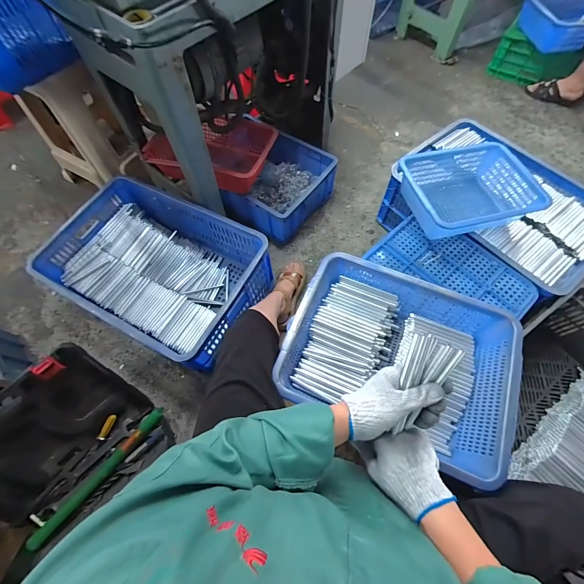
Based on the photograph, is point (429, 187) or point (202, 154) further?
point (429, 187)

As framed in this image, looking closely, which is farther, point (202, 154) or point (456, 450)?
point (202, 154)

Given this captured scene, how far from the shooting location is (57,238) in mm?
891

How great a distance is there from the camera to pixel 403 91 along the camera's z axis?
1611mm

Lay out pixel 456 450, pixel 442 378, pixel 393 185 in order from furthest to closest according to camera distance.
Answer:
pixel 393 185
pixel 456 450
pixel 442 378

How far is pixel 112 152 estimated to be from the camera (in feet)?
3.679

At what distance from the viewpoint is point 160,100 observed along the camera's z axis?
67.3cm

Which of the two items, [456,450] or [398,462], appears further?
[456,450]

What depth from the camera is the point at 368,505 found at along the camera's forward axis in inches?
15.28

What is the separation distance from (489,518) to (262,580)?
0.432m

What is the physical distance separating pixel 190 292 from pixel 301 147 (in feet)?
2.349

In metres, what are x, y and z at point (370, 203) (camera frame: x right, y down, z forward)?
(0.330, -0.376, 1.249)

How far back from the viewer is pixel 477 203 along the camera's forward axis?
0.924 meters

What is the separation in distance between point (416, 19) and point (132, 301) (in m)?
2.157

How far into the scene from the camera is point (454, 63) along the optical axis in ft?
5.636

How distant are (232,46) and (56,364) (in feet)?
2.893

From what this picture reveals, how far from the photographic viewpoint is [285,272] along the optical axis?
102.8cm

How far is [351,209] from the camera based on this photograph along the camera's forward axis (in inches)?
48.59

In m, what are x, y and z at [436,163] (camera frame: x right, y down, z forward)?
(0.493, -0.437, 1.005)

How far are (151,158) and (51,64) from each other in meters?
0.323

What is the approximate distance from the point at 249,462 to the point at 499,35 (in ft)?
8.330

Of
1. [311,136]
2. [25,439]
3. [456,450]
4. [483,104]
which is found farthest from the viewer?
[483,104]

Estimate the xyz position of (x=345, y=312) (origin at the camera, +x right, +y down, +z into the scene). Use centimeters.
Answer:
(12.9, 4.9, 70.9)
